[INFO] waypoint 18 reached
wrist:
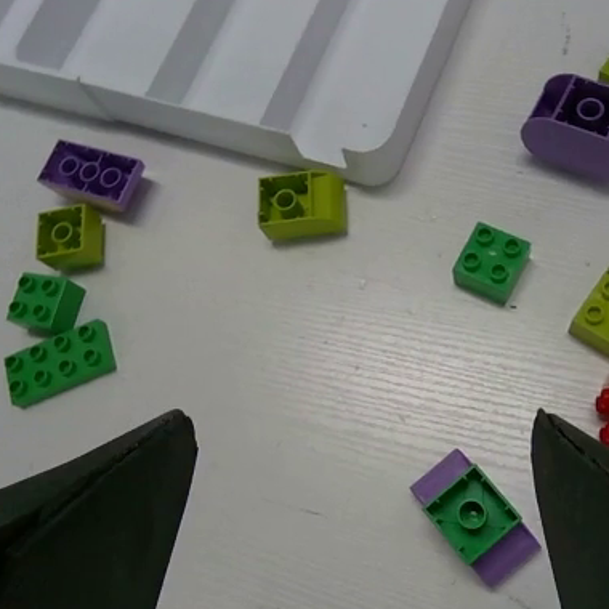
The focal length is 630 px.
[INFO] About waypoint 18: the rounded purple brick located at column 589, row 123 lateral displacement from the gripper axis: 10.9 centimeters to the right
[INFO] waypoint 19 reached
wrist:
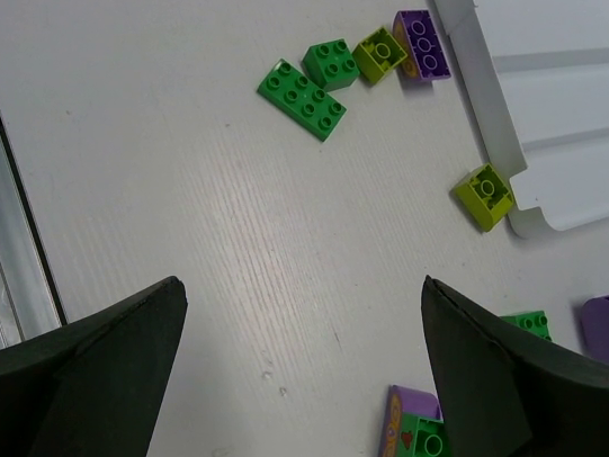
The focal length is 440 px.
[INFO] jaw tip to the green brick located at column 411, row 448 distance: 18.5 centimeters
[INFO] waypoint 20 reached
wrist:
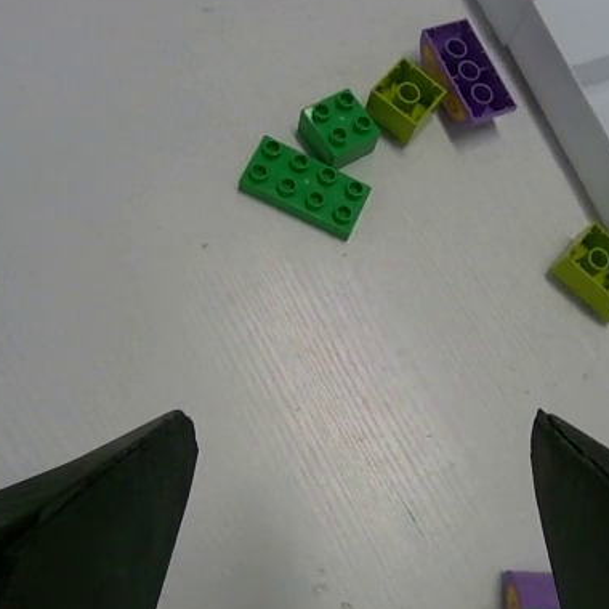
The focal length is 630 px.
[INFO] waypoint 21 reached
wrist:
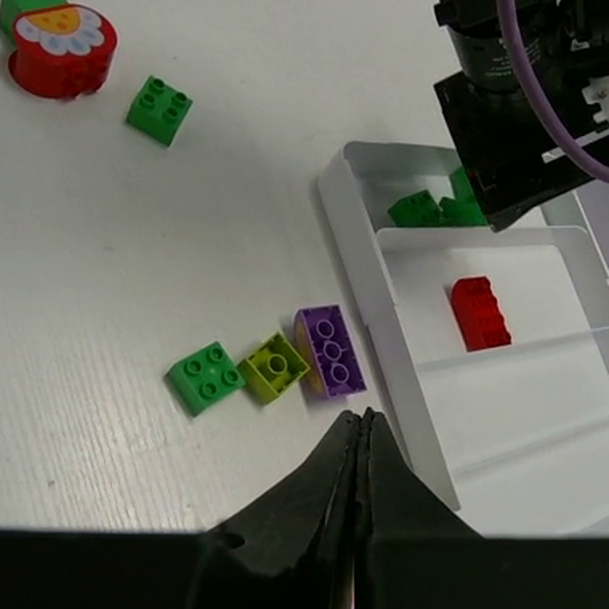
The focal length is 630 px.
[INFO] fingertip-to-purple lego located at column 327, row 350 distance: 28.3 centimeters
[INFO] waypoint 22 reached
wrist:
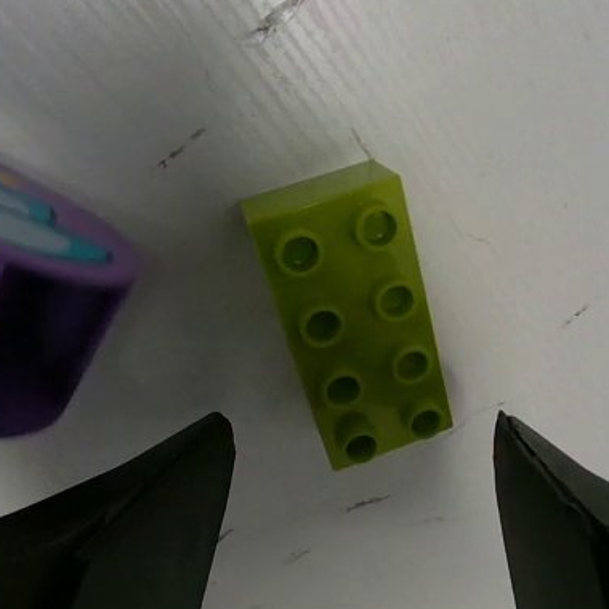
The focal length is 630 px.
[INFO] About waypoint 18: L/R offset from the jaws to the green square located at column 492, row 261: 6.1 centimeters to the right
